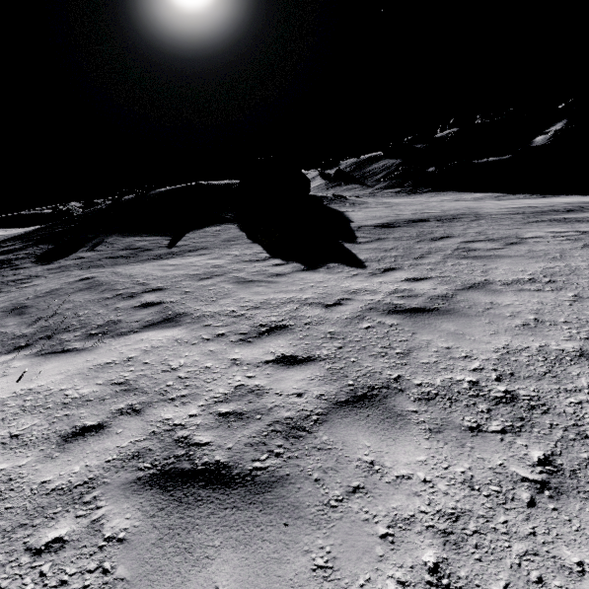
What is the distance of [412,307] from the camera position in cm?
548

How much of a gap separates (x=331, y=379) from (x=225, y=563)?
2.10 m

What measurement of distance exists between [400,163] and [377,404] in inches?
2862

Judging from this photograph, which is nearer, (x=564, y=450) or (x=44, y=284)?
(x=564, y=450)

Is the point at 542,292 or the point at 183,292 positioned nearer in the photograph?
the point at 542,292

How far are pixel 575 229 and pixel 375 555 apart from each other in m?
12.0

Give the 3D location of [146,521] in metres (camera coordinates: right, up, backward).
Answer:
(-1.02, -1.56, -2.11)

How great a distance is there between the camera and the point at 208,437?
284cm

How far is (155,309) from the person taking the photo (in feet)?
21.3

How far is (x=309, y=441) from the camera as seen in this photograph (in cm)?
276

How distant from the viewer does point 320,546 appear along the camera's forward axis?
194 centimetres

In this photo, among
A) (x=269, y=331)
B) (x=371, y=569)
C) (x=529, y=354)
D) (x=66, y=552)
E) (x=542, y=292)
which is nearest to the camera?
(x=371, y=569)

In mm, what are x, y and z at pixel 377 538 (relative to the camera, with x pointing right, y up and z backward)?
(520, -1534, -1964)

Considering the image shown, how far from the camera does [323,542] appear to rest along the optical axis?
1.96 meters

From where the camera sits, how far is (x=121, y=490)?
2338 millimetres

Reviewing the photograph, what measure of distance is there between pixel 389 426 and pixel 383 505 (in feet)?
2.67

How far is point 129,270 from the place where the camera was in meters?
10.0

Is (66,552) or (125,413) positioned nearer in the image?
(66,552)

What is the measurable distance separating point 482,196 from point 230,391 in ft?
152

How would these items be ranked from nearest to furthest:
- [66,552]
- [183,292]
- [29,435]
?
[66,552] → [29,435] → [183,292]

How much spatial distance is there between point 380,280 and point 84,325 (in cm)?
632

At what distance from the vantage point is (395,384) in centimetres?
353

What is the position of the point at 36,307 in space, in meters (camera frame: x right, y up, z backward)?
(-6.35, -0.32, -7.64)
